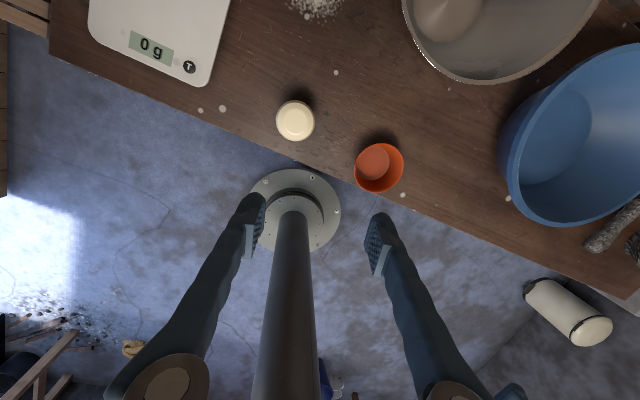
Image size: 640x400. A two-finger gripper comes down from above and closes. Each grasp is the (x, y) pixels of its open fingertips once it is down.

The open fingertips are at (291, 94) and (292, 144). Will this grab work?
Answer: Yes

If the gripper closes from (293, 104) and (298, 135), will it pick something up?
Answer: No

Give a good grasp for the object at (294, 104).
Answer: [[270, 115], [319, 125]]

